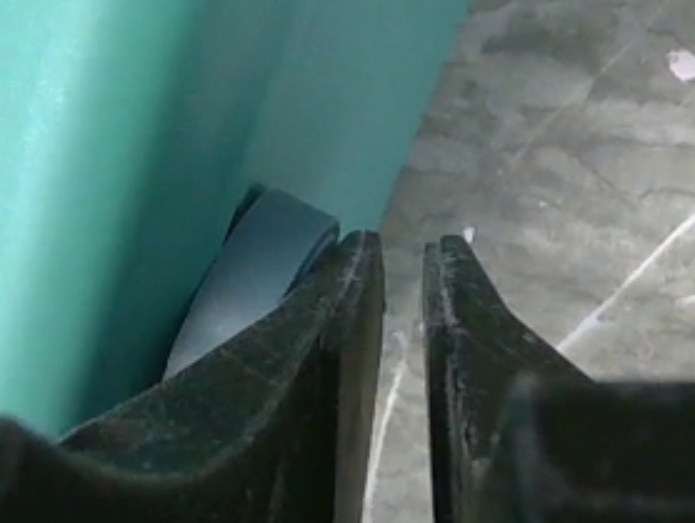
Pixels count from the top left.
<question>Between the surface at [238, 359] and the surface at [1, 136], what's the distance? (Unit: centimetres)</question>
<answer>3.1cm</answer>
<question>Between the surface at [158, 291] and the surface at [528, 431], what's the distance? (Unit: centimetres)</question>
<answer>8.5cm</answer>
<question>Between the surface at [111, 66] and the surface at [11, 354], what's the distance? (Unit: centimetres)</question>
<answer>3.2cm</answer>
